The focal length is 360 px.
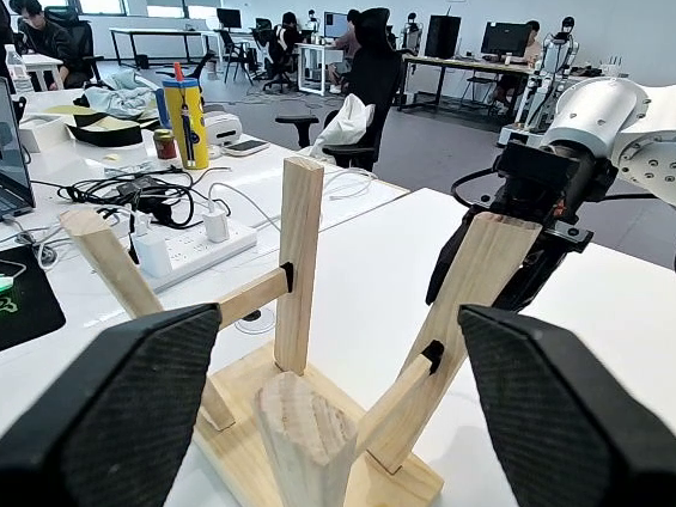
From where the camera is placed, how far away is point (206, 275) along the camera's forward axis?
578 millimetres

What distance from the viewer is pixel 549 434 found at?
0.191 ft

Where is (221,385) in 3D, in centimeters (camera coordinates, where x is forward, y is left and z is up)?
(36.1, 12.0, -13.7)

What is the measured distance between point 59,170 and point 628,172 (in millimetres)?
1153

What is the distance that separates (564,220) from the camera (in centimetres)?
24.8

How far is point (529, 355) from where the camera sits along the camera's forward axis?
0.065 metres

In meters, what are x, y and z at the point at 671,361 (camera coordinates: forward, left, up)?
(0.464, -0.438, -0.142)

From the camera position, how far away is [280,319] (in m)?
0.351

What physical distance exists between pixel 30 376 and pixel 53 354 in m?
0.035

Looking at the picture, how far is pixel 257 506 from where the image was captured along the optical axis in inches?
10.36

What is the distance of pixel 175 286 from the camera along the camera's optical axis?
0.548 m

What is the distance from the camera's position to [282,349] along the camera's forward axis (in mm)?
368

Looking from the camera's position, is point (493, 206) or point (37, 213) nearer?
point (493, 206)

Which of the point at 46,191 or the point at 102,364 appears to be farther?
the point at 46,191

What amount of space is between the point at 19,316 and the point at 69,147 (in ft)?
2.713

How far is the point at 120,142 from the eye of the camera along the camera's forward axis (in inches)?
44.82

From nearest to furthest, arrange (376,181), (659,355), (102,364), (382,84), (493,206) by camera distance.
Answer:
(102,364) < (493,206) < (659,355) < (376,181) < (382,84)

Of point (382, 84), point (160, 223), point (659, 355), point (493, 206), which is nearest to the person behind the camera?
point (493, 206)

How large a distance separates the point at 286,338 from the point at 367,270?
27.8cm

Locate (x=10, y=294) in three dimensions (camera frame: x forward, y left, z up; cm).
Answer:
(51.4, 47.2, -6.0)

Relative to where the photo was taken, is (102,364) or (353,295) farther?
(353,295)

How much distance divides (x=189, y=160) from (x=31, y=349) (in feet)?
2.159

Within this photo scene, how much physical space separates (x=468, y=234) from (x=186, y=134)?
2.934ft
